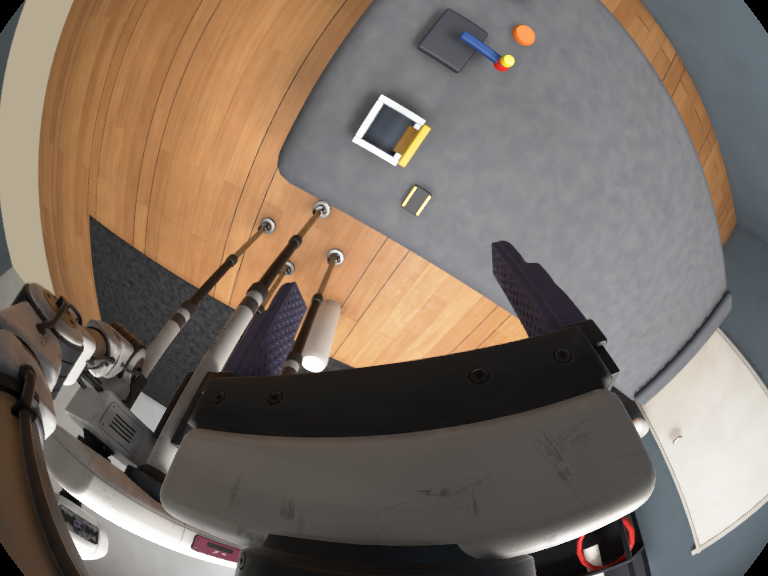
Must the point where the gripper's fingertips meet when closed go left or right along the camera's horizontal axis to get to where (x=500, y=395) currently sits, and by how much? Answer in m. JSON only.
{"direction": "right", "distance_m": 0.019}

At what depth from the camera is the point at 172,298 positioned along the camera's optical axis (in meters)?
1.737

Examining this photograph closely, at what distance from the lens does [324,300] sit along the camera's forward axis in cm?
169.7

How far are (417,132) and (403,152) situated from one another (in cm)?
3.9

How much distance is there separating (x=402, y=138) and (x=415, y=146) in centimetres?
4.9

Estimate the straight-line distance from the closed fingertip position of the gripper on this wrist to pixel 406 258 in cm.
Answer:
139.8

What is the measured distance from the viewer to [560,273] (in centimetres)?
61.4

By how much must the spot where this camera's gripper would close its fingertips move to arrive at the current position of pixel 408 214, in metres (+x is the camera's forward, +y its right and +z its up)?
(0.404, 0.045, 0.145)

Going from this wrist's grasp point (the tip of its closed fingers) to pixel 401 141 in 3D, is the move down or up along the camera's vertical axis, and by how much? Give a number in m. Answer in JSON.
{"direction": "up", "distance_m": 0.225}

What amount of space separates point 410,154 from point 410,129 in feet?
0.193

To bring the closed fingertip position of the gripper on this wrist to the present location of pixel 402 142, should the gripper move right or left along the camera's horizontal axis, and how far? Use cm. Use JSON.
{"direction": "right", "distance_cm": 2.4}

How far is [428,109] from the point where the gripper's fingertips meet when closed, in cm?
44.3

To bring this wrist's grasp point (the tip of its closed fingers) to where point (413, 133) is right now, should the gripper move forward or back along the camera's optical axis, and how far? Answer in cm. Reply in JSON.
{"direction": "forward", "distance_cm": 23.5}

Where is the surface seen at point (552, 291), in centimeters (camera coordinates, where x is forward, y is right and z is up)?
(9.2, 6.4, -0.1)

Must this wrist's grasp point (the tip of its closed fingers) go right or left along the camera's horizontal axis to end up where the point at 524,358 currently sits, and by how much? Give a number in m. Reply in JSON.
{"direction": "right", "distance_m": 0.027}

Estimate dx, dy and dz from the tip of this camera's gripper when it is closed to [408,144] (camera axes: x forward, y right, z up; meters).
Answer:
(0.234, 0.033, 0.214)

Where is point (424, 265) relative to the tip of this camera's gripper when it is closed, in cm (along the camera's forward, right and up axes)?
(140.4, 22.4, 12.1)

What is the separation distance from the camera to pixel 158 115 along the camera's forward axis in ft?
3.419

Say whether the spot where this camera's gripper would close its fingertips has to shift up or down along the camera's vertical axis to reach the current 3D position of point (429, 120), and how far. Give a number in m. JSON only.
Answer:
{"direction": "up", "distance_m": 0.309}

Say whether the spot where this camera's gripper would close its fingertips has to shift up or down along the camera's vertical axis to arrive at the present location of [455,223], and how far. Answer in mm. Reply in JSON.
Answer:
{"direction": "up", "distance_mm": 130}
